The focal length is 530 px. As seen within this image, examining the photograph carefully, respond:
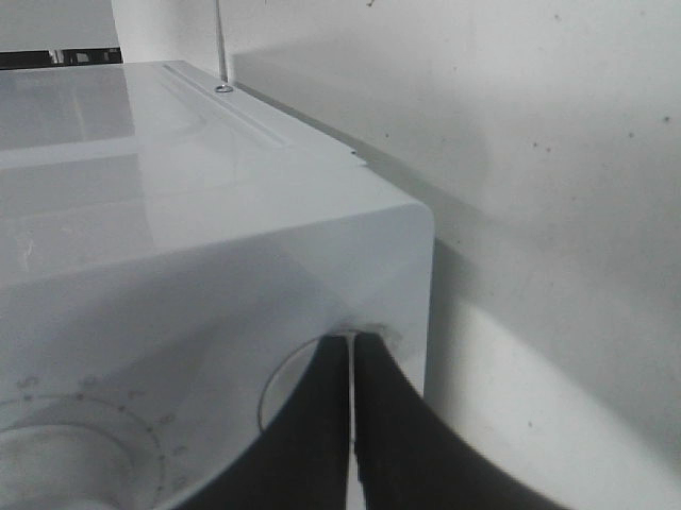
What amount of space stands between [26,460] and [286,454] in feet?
0.160

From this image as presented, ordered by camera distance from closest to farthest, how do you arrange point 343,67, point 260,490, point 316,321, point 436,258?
point 260,490 < point 316,321 < point 436,258 < point 343,67

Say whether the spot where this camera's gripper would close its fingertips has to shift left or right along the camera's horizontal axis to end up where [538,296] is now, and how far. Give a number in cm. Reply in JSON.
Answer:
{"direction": "right", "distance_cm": 4.4}

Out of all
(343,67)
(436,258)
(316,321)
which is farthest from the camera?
(343,67)

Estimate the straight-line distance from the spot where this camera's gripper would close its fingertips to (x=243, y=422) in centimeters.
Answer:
2.4

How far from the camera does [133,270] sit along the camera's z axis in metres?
0.094

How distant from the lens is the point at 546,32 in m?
0.108

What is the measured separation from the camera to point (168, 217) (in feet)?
0.365

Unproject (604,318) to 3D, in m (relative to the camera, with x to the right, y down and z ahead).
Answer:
(0.051, 0.016, 0.103)

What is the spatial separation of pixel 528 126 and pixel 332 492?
85mm

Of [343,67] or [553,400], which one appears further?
[343,67]

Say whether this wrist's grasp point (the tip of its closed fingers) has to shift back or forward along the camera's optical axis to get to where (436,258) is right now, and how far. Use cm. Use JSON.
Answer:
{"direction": "forward", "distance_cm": 3.0}

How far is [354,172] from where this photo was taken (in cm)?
13.9

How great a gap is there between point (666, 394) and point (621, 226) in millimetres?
30

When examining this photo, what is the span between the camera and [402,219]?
117mm

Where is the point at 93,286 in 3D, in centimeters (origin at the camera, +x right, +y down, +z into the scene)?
(-4.2, 0.9, 9.1)

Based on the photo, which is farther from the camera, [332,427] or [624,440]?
[624,440]

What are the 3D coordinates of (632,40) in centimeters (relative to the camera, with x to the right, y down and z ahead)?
(5.0, -3.3, 9.2)

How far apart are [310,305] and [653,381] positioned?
65 millimetres

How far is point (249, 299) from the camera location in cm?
10.5

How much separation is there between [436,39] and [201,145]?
0.243 ft

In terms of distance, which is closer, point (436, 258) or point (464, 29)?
point (464, 29)

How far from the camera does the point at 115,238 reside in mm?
101

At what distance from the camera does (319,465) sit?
0.070 metres

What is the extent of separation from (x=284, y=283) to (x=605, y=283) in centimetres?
6.2

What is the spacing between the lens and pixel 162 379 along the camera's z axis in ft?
0.336

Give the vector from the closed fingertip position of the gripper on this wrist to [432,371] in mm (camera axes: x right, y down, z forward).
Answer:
(28, 10, 40)
